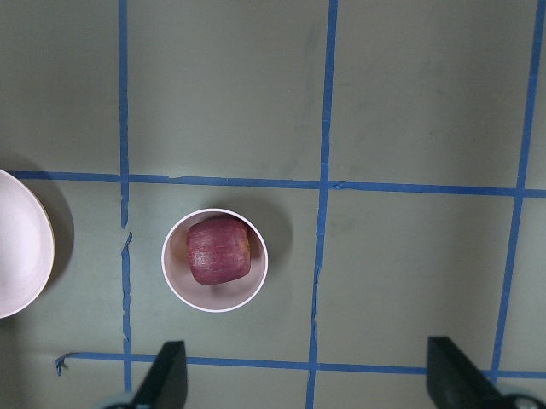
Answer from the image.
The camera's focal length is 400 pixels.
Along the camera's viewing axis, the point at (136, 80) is 18.4 inches out.
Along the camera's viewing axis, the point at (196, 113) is 18.6 inches out.
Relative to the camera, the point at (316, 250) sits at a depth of 19.4 inches.
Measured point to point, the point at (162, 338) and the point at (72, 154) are 10.2 inches apart.
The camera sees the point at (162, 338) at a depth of 20.3 inches.
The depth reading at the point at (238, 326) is 20.2 inches.
